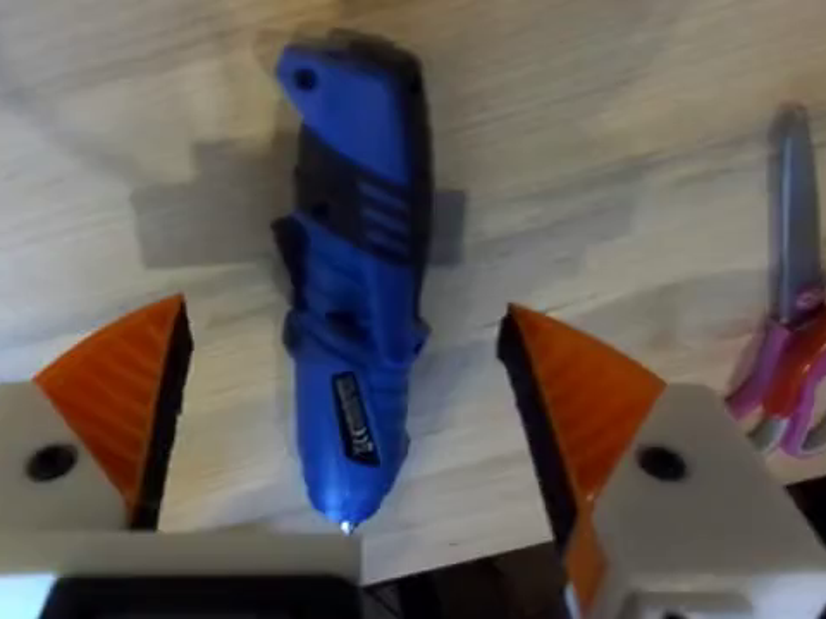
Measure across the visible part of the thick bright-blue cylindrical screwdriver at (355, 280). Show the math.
True size: about 4.7 cm
Endpoints: (290, 279), (422, 282)
Size in pixels = sqrt((422 - 290)^2 + (282 - 279)^2) = 132 px
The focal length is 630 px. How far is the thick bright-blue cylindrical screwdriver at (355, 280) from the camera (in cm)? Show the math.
Depth = focal length * true size / size in pixels = 630 * 4.7 / 132 = 22.4 cm
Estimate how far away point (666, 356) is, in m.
0.304
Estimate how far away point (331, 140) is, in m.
0.193
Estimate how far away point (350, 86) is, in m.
0.183
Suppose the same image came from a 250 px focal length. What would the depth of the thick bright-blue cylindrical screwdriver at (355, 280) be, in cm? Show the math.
Depth = focal length * true size / size in pixels = 250 * 4.7 / 132 = 8.9 cm
